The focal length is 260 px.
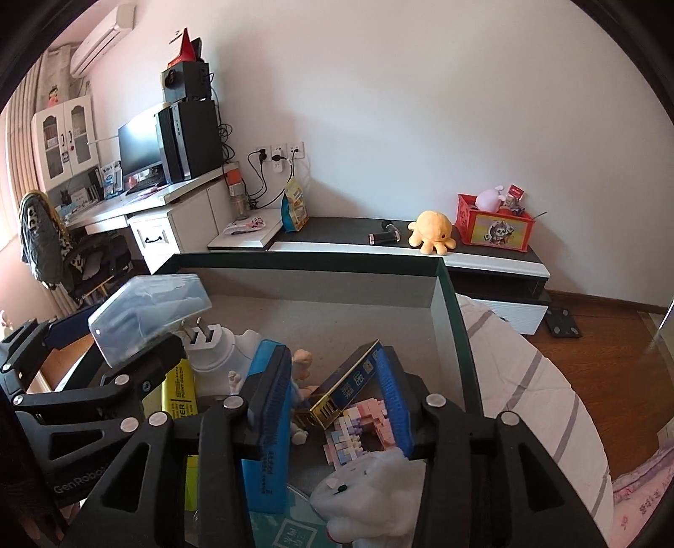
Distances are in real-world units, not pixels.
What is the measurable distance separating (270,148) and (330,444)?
1.290m

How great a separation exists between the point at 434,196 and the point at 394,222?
235 mm

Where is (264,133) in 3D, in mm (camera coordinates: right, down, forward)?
(-327, -753, 1073)

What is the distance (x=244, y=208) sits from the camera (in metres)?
1.225

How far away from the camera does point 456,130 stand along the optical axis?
88.8 cm

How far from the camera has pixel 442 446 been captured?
56 millimetres

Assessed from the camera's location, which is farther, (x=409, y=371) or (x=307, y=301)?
(x=307, y=301)

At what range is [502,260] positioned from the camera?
2.860ft

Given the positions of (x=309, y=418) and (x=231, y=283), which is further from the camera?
(x=231, y=283)

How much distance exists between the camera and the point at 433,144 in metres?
0.954

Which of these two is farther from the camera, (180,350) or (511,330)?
(511,330)

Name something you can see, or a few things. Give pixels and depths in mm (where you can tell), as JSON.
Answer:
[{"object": "white plush", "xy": [371, 498]}, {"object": "red crate", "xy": [493, 228], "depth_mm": 906}, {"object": "white plug", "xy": [215, 350], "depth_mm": 146}, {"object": "monitor", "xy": [139, 148], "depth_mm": 1037}, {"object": "blue-and-gold box", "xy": [346, 384], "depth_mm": 154}]

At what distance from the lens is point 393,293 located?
0.769 ft

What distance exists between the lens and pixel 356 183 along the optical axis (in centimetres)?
114.6

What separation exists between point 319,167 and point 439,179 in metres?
0.565

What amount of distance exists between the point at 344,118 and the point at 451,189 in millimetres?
583

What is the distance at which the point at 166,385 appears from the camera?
0.428ft

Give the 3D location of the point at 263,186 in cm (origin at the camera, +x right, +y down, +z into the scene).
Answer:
(-35.2, -51.8, 122.2)
